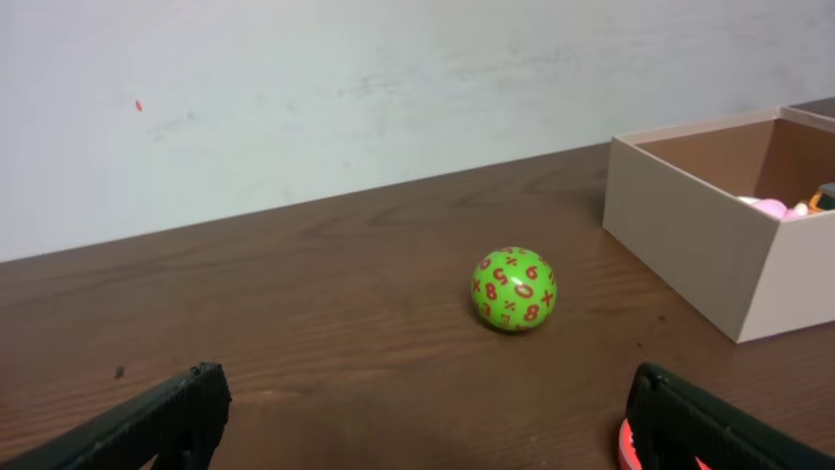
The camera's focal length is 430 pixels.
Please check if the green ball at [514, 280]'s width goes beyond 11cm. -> no
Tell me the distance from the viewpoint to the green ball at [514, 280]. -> about 30.9cm
